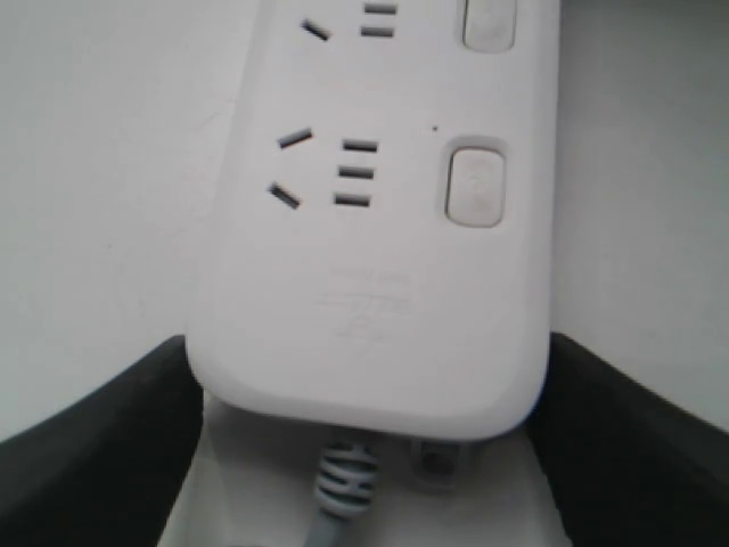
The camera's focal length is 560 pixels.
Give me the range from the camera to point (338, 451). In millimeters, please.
103
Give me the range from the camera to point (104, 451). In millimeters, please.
72
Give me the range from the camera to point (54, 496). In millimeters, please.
61
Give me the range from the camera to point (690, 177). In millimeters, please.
147
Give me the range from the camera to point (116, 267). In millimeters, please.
144
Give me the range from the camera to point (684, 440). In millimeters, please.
75
